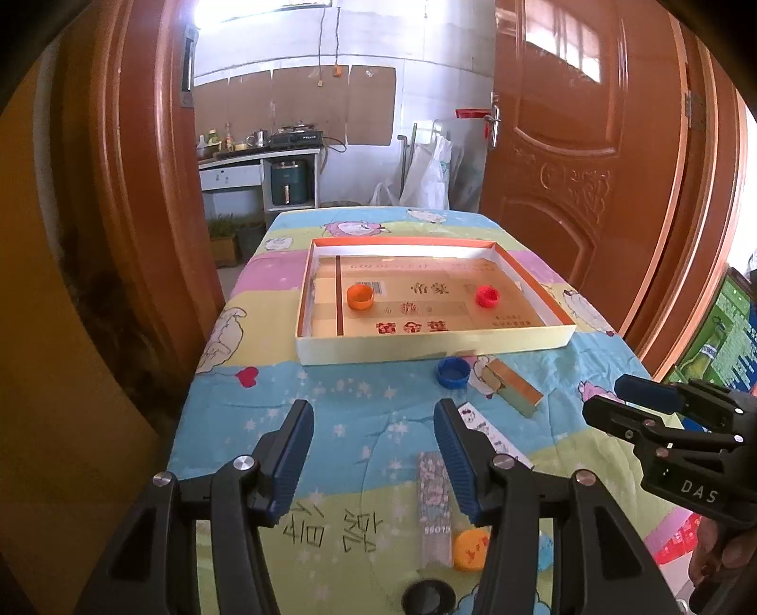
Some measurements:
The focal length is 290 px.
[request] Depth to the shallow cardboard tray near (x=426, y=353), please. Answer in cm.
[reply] 26.6 cm or so.
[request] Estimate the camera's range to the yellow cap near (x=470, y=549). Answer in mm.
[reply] Somewhere near 130 mm.
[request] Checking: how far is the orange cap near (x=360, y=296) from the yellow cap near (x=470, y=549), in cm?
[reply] I'd say 26.5 cm.
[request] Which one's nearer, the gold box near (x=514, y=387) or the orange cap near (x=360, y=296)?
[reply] the gold box
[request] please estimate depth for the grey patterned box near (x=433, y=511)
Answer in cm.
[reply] Estimated at 14.6 cm.
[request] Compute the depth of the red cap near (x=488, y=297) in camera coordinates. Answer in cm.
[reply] Approximately 35.0 cm.
